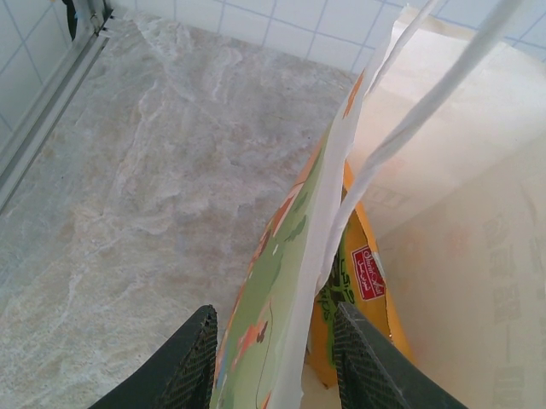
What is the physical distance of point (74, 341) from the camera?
296 mm

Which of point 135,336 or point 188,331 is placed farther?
point 135,336

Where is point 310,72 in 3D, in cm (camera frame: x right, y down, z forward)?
(6.0, -20.8, 52.1)

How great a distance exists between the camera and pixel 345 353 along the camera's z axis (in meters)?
0.083

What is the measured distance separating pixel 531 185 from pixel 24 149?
0.467 metres

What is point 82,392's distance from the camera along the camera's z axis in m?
0.280

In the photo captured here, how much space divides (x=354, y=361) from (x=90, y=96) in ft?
1.490

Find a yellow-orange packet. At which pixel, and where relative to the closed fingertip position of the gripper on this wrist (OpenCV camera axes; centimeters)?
(362,282), offset (5.6, 1.6, 11.7)

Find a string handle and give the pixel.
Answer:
[409, 128]

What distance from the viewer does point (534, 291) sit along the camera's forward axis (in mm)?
175

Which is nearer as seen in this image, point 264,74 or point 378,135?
point 378,135

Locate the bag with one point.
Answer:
(282, 256)

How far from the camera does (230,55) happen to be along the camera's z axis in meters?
0.501

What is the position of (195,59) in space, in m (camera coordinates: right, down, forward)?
(-0.111, -0.213, 0.483)

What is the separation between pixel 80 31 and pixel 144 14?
0.102 meters

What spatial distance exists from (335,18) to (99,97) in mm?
351

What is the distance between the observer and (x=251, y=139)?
0.438m

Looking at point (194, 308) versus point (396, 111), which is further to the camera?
point (194, 308)

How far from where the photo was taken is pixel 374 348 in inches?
2.63

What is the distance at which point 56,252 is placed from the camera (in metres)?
0.326
